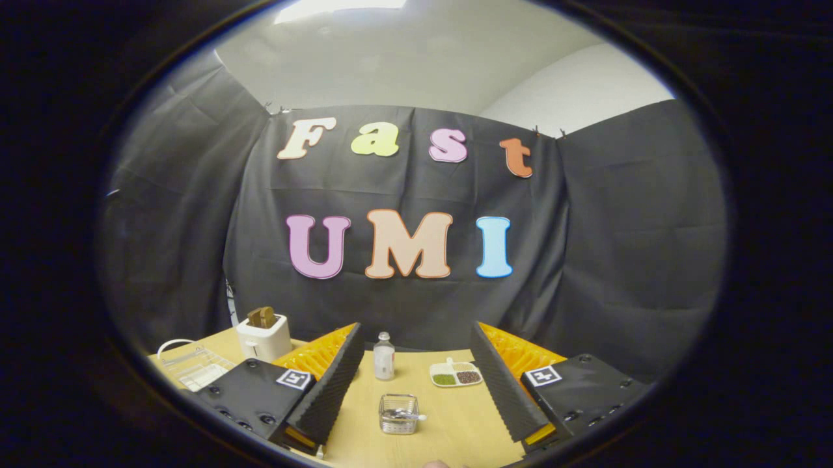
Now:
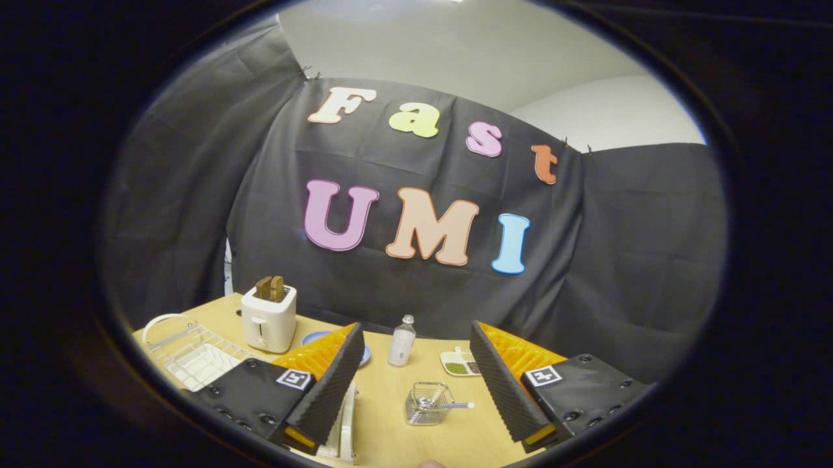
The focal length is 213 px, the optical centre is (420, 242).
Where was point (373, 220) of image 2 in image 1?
[350, 246]
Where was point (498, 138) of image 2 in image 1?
[462, 141]
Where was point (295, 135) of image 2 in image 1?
[268, 174]
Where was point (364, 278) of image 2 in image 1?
[352, 301]
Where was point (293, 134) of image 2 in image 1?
[267, 174]
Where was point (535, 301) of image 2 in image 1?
[533, 301]
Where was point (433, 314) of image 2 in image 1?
[424, 328]
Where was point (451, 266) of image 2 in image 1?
[434, 279]
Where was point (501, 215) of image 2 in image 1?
[478, 219]
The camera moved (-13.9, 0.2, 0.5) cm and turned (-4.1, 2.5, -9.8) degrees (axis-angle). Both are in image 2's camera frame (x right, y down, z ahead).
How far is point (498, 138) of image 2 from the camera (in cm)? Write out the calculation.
Same point in image 1: (462, 141)
Lens distortion: too large to triangulate
Estimated depth ≈ 100.2 cm
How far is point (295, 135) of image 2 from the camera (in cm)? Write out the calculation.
Same point in image 1: (268, 174)
Lens distortion: too large to triangulate
Estimated depth ≈ 80.3 cm
